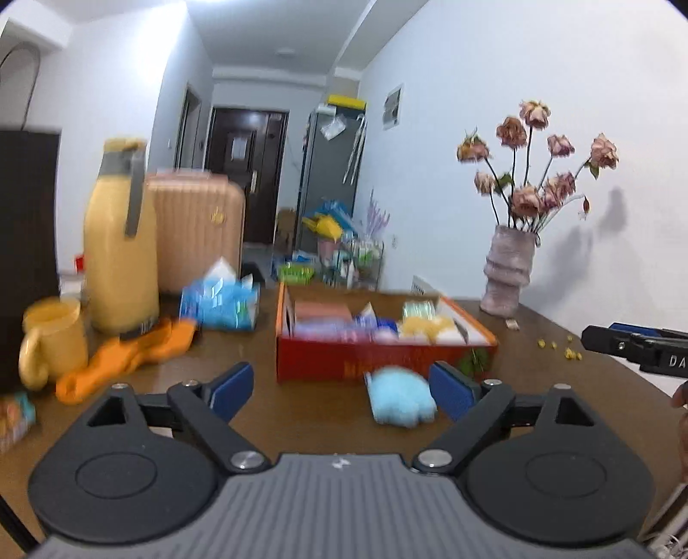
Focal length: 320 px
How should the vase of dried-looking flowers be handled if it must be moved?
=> Grasp the body of the vase gently and keep it upright, avoiding contact with the delicate blooms.
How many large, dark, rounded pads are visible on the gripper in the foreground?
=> Two pads
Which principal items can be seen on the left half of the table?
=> A yellow flask, a yellow mug, a pink suitcase, an orange object and a blue packet
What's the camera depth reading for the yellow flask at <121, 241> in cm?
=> 40.0
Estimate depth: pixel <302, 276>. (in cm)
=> 294.7
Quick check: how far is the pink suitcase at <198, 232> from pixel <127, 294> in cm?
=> 19.3
